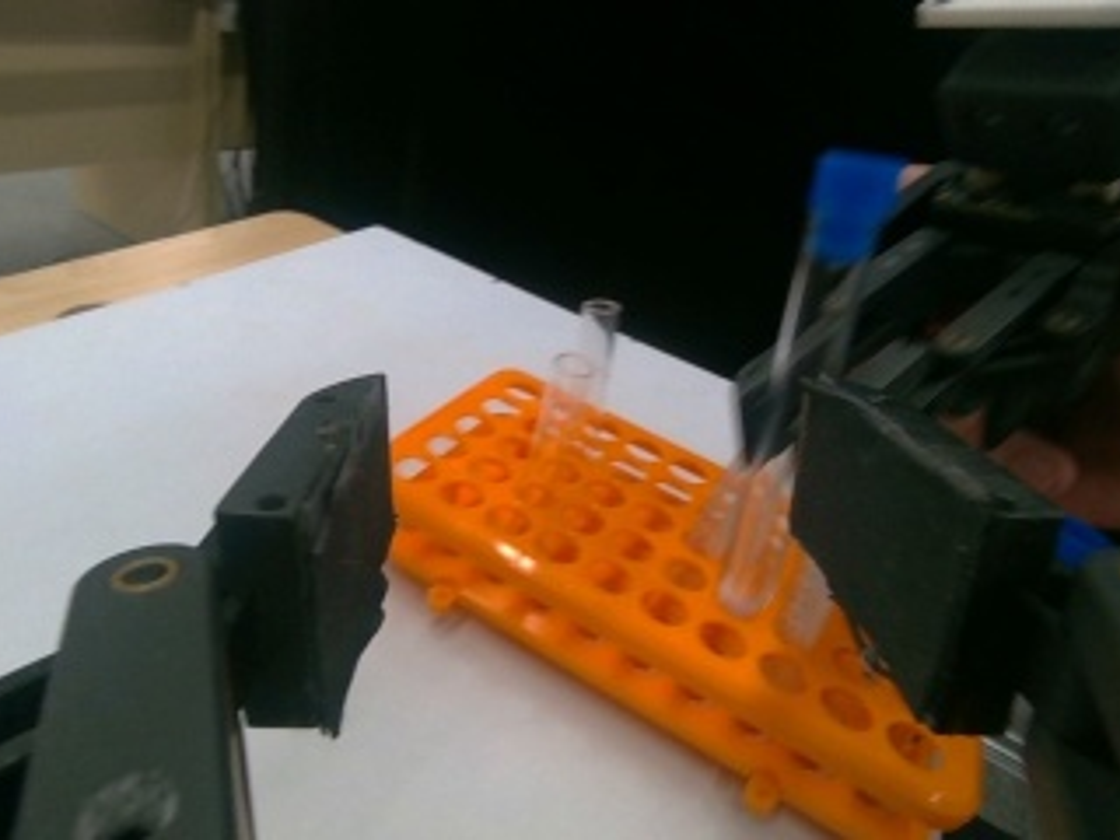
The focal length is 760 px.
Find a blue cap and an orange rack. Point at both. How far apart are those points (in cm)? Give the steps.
Blue cap: at (855, 183), depth ≈ 16.1 cm
Orange rack: at (551, 551), depth ≈ 29.8 cm
Difference in the image plane ≈ 11.7 cm
Depth difference = 29.8 - 16.1 = 13.7 cm
Straight-line distance = √(difference in the image plane² + depth difference²) = √(11.7² + 13.7²) = 18.0 cm
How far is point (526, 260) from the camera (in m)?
1.343
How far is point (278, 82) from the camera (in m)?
1.387
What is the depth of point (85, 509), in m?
0.324
